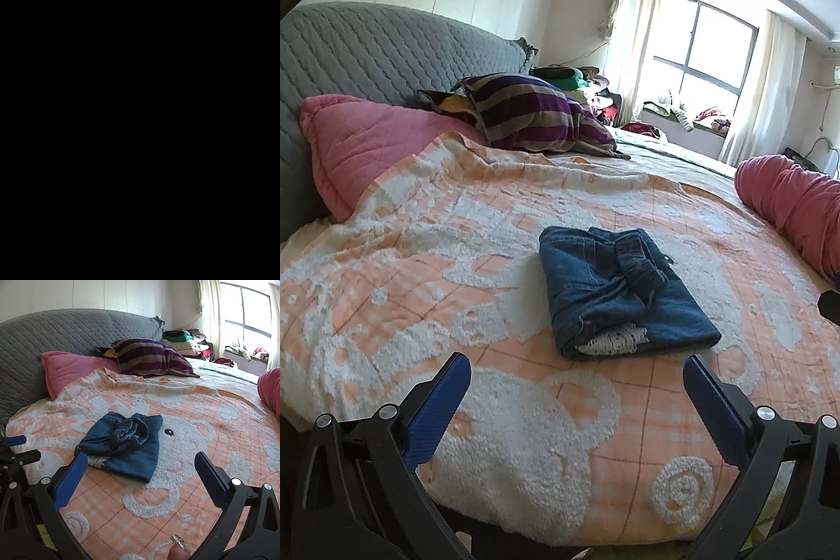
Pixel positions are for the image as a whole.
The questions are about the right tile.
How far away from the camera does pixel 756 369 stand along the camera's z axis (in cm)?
24.4

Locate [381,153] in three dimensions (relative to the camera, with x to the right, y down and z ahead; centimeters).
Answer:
(-35.8, -24.9, 39.2)

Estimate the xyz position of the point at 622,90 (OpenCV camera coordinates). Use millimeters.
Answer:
(587, -1875, 2065)

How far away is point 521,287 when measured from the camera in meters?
0.32

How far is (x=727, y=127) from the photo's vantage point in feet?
7.10

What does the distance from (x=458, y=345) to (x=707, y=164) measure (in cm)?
154.1

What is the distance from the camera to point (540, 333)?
0.27 metres

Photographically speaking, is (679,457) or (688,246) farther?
(688,246)

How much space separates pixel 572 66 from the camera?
6.632ft

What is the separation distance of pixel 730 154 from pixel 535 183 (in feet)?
9.23

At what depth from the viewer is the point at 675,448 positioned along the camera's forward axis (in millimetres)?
176

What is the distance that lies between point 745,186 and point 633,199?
0.56m

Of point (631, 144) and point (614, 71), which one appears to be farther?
point (614, 71)

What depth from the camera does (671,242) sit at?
18.27 inches

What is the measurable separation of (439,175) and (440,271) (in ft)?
0.96

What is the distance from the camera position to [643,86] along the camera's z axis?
6.825ft

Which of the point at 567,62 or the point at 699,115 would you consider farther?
the point at 699,115
